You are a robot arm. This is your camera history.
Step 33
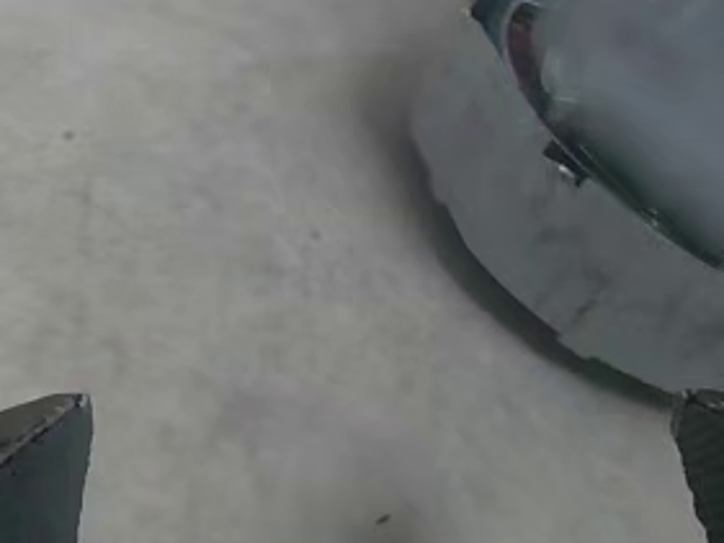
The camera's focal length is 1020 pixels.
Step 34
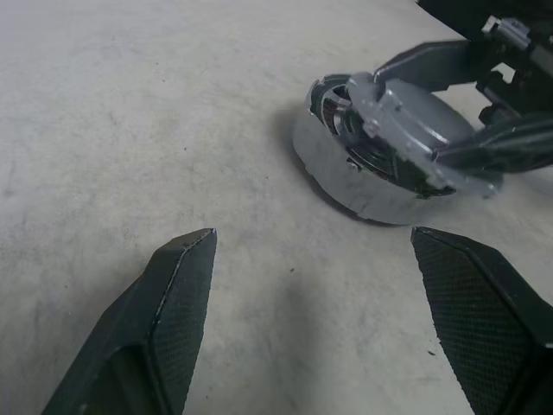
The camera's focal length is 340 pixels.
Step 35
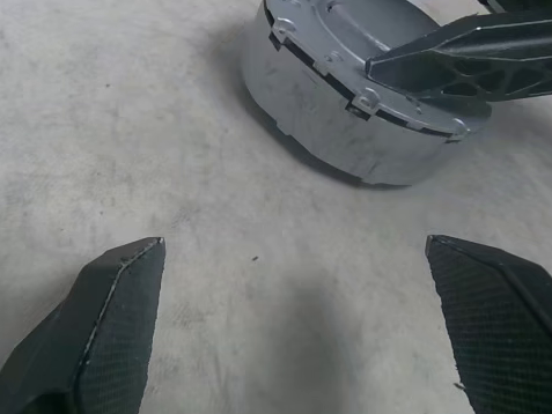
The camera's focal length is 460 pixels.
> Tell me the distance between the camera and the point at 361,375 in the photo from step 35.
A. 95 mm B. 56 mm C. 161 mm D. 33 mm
A
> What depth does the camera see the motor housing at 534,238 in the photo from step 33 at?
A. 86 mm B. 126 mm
B
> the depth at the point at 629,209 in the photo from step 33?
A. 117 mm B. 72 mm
A
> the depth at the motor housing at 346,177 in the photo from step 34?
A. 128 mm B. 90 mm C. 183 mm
A
